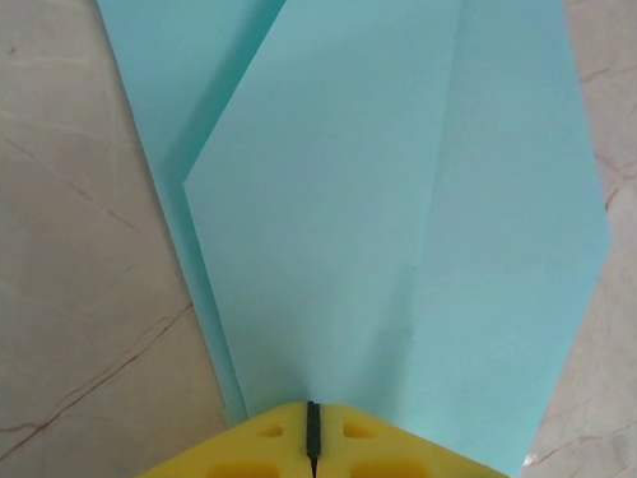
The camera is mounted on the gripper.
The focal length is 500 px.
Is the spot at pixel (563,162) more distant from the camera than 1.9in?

yes

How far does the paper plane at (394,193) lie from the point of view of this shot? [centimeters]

The paper plane at (394,193) sits about 9.9cm away.

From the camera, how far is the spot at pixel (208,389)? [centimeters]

About 8.7cm from the camera.

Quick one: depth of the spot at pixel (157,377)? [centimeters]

It's roughly 8.4cm from the lens.

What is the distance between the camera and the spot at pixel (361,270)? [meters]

0.097m, roughly.

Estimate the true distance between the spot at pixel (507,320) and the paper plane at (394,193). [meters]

Just about 0.041m.

